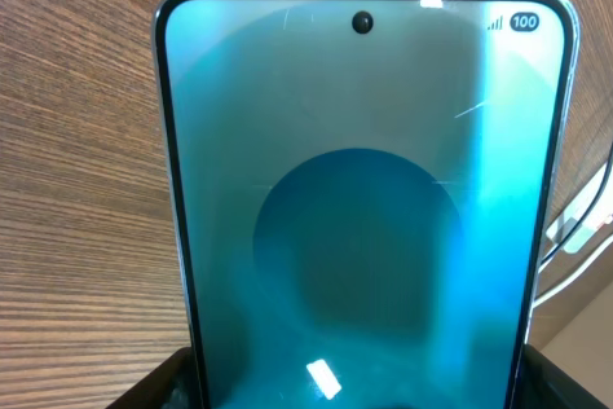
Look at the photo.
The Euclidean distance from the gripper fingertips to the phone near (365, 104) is 2 in.
